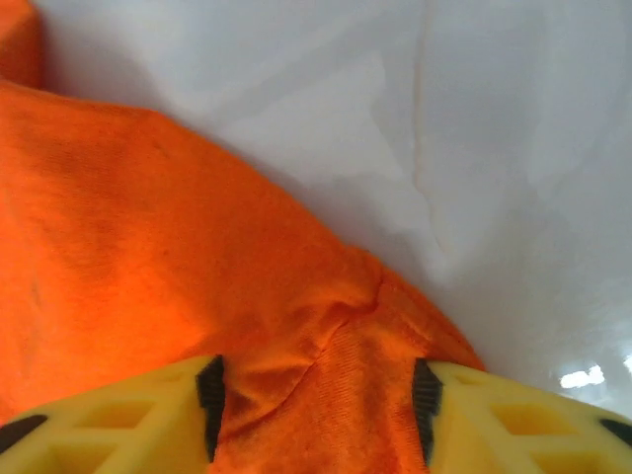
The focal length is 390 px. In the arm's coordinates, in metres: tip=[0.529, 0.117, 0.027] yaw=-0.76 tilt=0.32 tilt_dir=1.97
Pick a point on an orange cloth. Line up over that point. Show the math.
Orange cloth: at (152, 252)
Spot straight below the gripper: (319, 375)
Error right in the image ≈ -0.044 m
Error up in the image ≈ 0.027 m
Image right, in the arm's axes = (cos(yaw), sin(yaw)) = (cos(-0.76), sin(-0.76)) = (0.725, -0.689)
Image up, in the arm's axes = (-sin(yaw), cos(yaw)) = (0.689, 0.725)
Move = error right × image right + error up × image up = -0.044 × (0.725, -0.689) + 0.027 × (0.689, 0.725) = (-0.013, 0.050) m
Goal = tip + move = (0.529, 0.117) + (-0.013, 0.050) = (0.516, 0.167) m
Length of the move = √((-0.013)² + 0.050²) = 0.052 m
Lined up already (within 0.02 m)? 0.052 ≥ 0.02, so no
